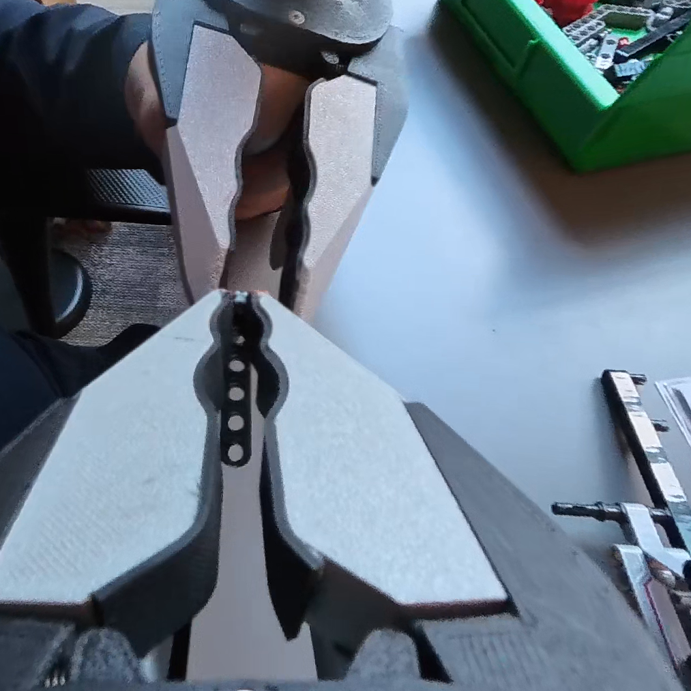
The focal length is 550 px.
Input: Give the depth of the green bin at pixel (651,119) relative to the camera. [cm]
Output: 30.7 cm
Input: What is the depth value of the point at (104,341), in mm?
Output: 1079 mm
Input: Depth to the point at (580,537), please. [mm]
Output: 236 mm
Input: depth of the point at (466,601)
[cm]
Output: 6.8 cm
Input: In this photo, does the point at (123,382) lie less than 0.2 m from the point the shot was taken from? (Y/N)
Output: Y
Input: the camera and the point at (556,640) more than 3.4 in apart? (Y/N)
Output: N
